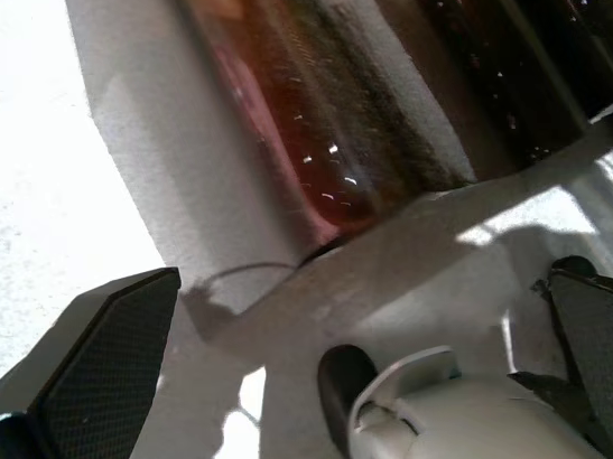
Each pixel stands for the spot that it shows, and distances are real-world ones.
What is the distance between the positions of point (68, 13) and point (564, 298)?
1.964 feet

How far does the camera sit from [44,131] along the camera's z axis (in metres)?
0.481

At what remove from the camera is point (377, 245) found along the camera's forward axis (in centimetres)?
50.6

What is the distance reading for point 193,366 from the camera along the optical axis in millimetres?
448

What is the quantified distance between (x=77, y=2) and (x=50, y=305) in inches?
13.90

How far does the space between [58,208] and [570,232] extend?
23.14 inches

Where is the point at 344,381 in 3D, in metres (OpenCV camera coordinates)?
(0.037, 0.149, 0.426)

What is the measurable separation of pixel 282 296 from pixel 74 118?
0.301m

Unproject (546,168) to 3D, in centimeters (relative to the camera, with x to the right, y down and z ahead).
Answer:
(30.3, -7.7, 55.1)

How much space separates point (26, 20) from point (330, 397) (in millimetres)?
534

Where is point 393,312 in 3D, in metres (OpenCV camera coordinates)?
(0.097, 0.093, 0.489)

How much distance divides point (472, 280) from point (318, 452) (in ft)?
0.837

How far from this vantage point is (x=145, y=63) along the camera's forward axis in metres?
0.517

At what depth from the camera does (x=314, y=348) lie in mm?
470

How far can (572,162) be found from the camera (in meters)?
0.557

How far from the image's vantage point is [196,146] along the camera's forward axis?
1.647ft

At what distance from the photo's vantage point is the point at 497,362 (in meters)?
0.482

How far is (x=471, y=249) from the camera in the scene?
0.517 meters
